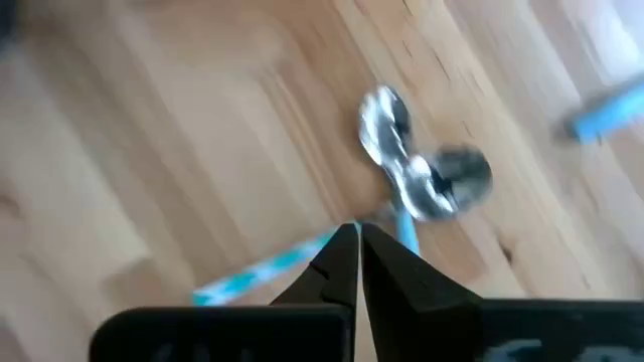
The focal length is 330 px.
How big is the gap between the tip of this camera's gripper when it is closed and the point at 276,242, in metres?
0.09

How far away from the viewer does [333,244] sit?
86mm

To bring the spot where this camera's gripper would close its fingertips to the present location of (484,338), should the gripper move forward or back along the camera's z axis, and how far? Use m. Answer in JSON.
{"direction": "back", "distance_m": 0.073}

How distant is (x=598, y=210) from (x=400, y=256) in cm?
18.6

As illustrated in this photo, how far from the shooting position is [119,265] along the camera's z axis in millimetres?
185

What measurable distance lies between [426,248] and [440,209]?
25 millimetres

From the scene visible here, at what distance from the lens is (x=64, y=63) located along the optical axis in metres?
0.18

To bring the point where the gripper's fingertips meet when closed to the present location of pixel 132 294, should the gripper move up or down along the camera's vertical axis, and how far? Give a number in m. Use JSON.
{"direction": "down", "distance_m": 0.046}

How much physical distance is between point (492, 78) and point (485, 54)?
0.01 metres

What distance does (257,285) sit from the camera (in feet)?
0.60

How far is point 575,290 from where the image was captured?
7.65 inches

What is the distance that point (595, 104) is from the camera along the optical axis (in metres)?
0.19

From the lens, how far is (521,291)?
193mm

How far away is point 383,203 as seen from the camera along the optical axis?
0.19 m

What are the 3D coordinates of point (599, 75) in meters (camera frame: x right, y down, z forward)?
(0.162, -0.064, 0.194)

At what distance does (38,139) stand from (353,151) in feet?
0.59

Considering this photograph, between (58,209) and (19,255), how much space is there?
0.03 meters

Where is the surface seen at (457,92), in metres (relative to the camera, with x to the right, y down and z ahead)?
(0.075, -0.053, 0.191)

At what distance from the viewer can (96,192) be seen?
185 mm

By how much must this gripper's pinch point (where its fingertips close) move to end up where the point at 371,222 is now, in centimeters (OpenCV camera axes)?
(1.5, 0.5, 8.0)

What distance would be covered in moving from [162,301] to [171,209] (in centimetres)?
5.3

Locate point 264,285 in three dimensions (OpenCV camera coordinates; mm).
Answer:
(-36, 59, 186)
